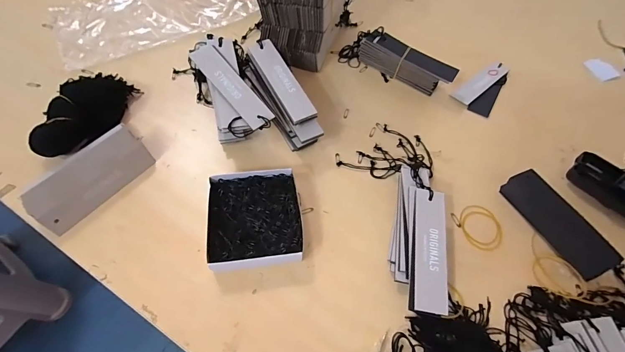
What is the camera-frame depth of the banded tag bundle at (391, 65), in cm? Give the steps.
Edge pixels: (354, 41), (451, 82)
Real size parallel to the image plane: about 16.2 cm
Size in pixels = sqrt((451 - 354)^2 + (82 - 41)^2) = 105 px
Focal length: about 320 px
Depth = focal length * real size / size in pixels = 320 * 16.2 / 105 = 49.4 cm
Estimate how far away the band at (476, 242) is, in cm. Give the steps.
Edge pixels: (480, 206), (480, 249)
Real size parallel to the image plane: about 5.1 cm
Size in pixels = 249 - 206 = 43 px
Depth = focal length * real size / size in pixels = 320 * 5.1 / 43 = 38.0 cm
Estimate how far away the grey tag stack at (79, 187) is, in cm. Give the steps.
Edge pixels: (35, 219), (138, 139)
Real size parallel to the image plane: about 15.0 cm
Size in pixels = sqrt((138 - 35)^2 + (219 - 139)^2) = 130 px
Depth = focal length * real size / size in pixels = 320 * 15.0 / 130 = 36.9 cm
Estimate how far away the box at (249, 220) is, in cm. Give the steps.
Edge pixels: (254, 171), (254, 267)
Real size parallel to the image plane: about 10.6 cm
Size in pixels = 267 - 171 = 96 px
Depth = focal length * real size / size in pixels = 320 * 10.6 / 96 = 35.3 cm
